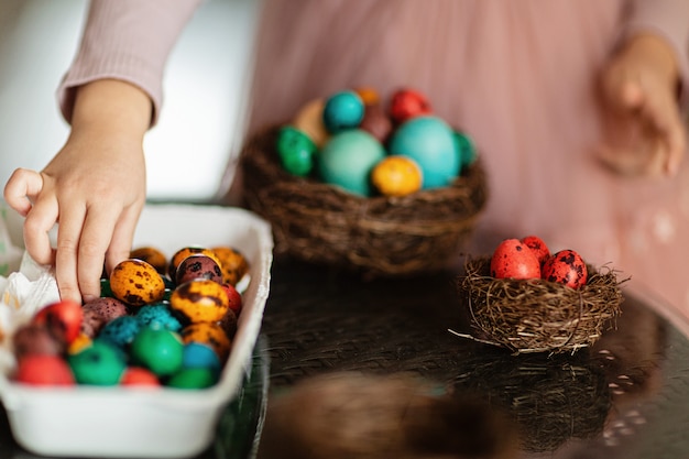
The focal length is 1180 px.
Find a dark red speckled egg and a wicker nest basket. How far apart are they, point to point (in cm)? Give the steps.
Dark red speckled egg: pixel (514, 261), depth ~ 68.0 cm
Wicker nest basket: pixel (359, 218), depth ~ 79.0 cm
Gap across the image ~ 9.2 cm
Depth gap = 79.0 - 68.0 = 11.0 cm
Distance = sqrt(gap across the image**2 + depth gap**2) = sqrt(9.2**2 + 11.0**2) = 14.3 cm
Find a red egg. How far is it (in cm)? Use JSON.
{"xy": [44, 371], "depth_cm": 53.6}
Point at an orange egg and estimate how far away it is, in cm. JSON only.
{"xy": [199, 301], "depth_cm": 61.6}
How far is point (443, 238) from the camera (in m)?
0.810
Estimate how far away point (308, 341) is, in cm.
69.8
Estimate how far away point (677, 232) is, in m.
0.968
